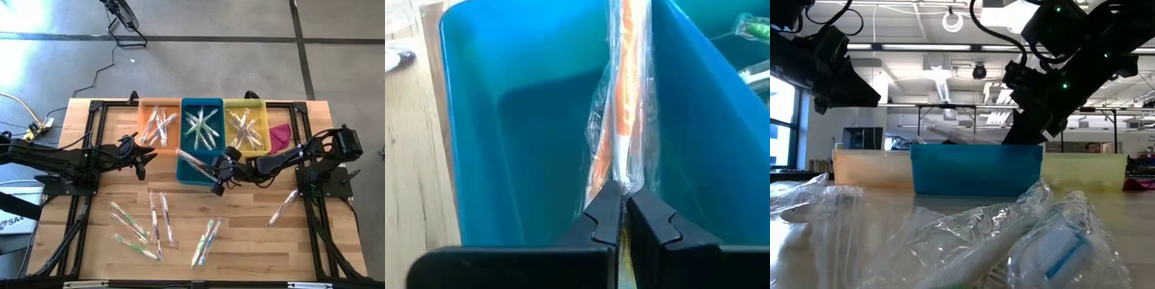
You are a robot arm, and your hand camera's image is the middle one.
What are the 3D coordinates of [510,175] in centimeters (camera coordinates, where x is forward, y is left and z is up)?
(16.6, 4.1, -1.9)

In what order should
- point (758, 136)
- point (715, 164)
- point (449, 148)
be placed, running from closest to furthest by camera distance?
point (758, 136), point (715, 164), point (449, 148)

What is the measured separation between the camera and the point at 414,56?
0.22 metres

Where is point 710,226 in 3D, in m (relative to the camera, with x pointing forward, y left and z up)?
(0.140, -0.075, -0.046)

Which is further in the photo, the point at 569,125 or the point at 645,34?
the point at 569,125

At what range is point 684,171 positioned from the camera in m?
0.15

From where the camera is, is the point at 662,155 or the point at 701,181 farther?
the point at 662,155

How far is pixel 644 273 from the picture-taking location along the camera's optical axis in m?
0.07

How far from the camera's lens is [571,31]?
0.582 ft

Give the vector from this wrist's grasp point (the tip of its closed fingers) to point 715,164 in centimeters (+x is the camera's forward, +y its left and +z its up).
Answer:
(2.0, -5.1, 0.8)

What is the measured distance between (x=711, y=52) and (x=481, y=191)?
0.13 m

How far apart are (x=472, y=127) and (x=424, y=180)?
6.1 cm

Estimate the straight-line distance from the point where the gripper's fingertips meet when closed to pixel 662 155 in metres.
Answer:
0.07

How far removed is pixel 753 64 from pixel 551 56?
0.529ft

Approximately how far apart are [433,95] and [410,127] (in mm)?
30

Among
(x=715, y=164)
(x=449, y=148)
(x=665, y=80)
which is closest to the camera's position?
(x=715, y=164)

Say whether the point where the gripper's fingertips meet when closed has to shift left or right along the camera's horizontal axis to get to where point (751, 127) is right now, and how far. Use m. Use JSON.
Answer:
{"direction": "right", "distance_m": 0.054}

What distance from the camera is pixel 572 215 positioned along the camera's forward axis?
152 millimetres

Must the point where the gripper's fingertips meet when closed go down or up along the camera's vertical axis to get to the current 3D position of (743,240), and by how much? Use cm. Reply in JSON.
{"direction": "down", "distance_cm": 2.9}

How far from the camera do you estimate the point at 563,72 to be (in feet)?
0.66

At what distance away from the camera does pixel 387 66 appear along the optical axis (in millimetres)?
212

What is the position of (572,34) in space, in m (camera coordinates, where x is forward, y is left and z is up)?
(0.179, 0.003, 0.076)

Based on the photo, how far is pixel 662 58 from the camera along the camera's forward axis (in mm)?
151

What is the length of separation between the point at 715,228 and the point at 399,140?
206mm

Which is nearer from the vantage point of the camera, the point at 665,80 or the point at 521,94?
the point at 665,80

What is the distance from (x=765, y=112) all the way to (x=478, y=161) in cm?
13.2

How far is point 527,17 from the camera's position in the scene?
16.4 centimetres
